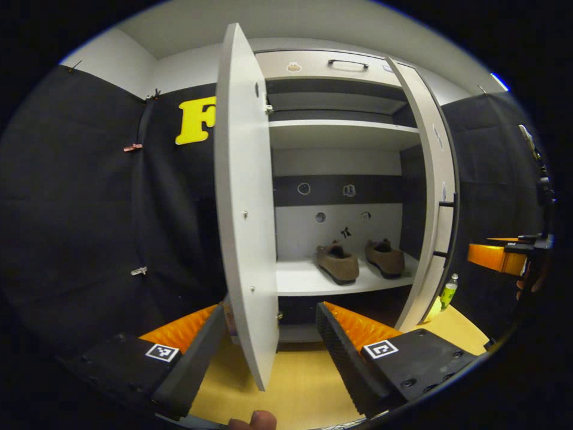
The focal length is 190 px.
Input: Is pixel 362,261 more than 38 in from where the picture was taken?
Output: No
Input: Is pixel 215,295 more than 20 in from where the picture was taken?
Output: Yes
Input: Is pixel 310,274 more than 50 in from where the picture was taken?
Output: No
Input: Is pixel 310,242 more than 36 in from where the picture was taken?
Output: No
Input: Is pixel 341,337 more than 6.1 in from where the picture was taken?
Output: No
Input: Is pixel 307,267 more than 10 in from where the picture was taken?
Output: Yes
